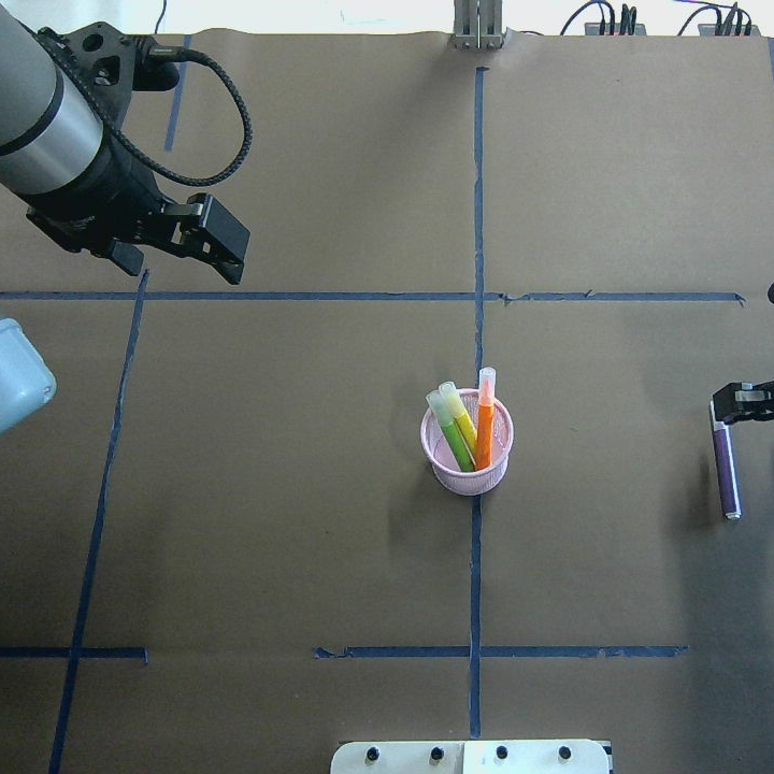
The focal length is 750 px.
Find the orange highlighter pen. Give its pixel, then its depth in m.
(485, 399), 0.741 m
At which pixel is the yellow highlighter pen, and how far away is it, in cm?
(457, 405), 75.0 cm
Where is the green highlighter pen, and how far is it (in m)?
(436, 403), 0.735 m
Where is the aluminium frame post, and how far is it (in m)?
(477, 24), 0.992 m
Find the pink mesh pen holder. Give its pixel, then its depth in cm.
(488, 482), 80.3 cm
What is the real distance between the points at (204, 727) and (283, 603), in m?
0.133
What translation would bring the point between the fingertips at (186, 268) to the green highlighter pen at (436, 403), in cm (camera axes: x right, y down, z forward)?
20.4, 11.7, 9.8
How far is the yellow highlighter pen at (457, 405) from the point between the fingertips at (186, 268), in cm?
27.8
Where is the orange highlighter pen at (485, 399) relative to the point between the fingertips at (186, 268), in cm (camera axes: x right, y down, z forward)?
25.2, 11.3, 10.4
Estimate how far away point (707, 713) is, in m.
0.737
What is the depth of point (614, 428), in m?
0.839
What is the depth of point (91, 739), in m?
0.725
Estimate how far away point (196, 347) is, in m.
0.870
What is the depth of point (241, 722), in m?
0.733
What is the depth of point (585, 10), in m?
1.173
